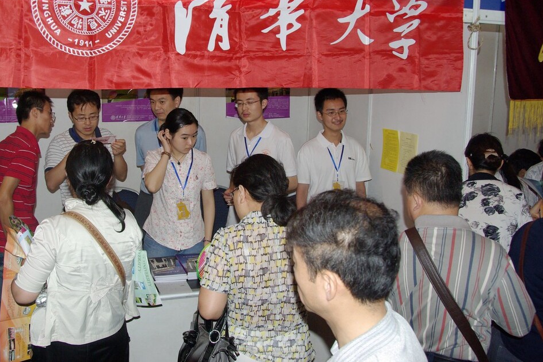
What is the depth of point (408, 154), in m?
3.250
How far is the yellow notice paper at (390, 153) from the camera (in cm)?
343.6
